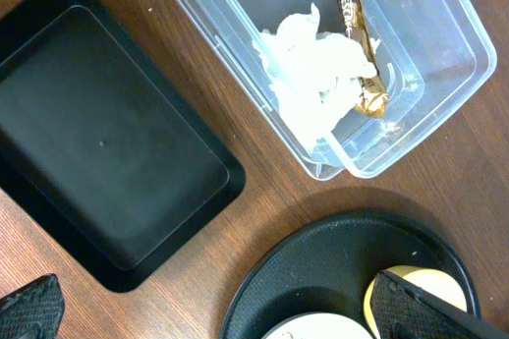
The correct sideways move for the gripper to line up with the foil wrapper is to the right.
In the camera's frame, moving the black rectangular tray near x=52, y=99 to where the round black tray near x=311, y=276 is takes 0.291 m right, 0.205 m down and 0.064 m forward.
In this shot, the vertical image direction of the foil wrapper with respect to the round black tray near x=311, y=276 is up.
